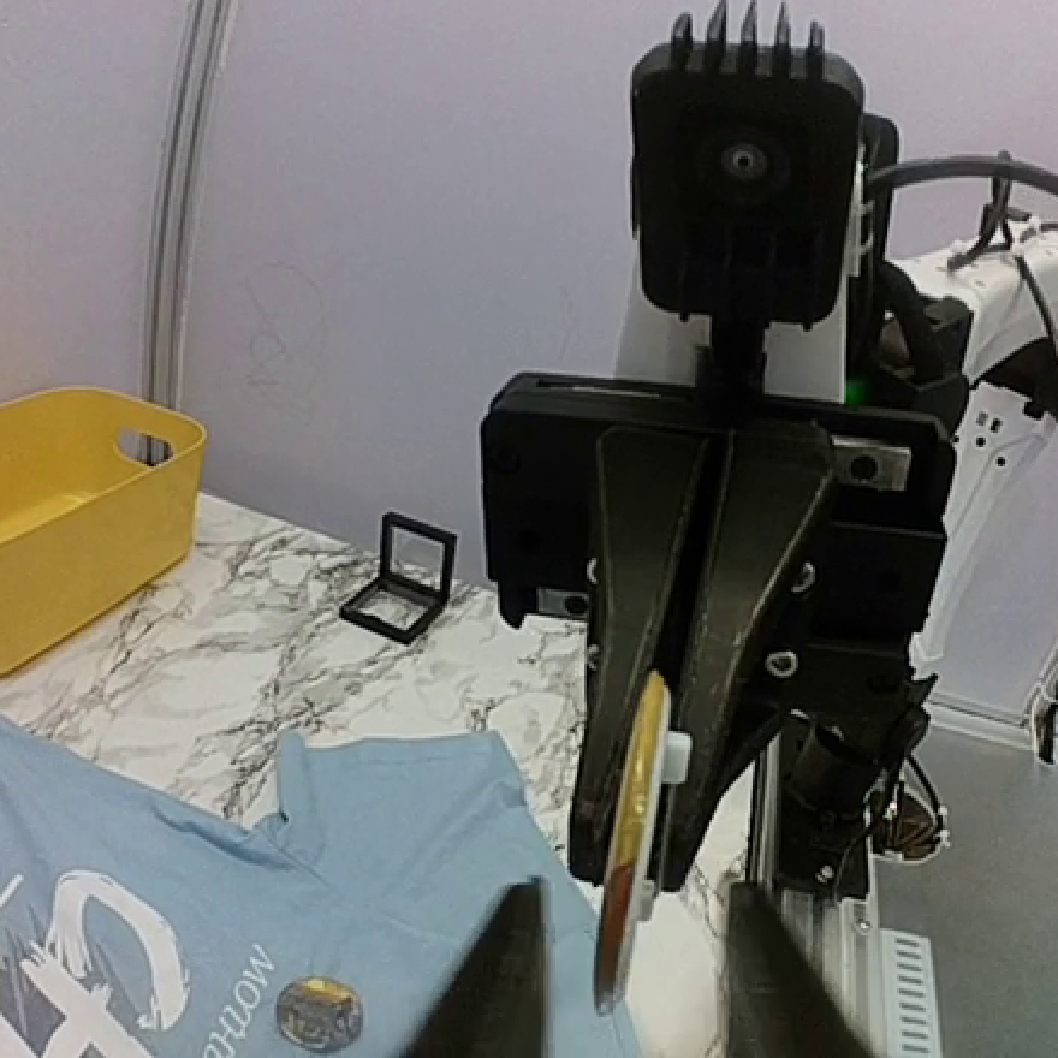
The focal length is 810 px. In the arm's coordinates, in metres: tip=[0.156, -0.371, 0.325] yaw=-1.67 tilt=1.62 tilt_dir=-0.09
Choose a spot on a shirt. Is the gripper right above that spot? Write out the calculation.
Shirt: at (44, 907)
Going straight down, the gripper lands at: (635, 919)
Error right in the image ≈ -0.253 m
Error up in the image ≈ 0.149 m
Image right, in the arm's axes = (cos(yaw), sin(yaw)) = (cos(-1.67), sin(-1.67)) = (-0.099, -0.995)
Image up, in the arm's axes = (-sin(yaw), cos(yaw)) = (0.995, -0.099)
Move = error right × image right + error up × image up = -0.253 × (-0.099, -0.995) + 0.149 × (0.995, -0.099) = (0.173, 0.237) m
Goal = tip + move = (0.156, -0.371) + (0.173, 0.237) = (0.329, -0.134) m
Length of the move = √(0.173² + 0.237²) = 0.293 m
Lined up (within 0.02 m)? 0.293 ≥ 0.02, so no
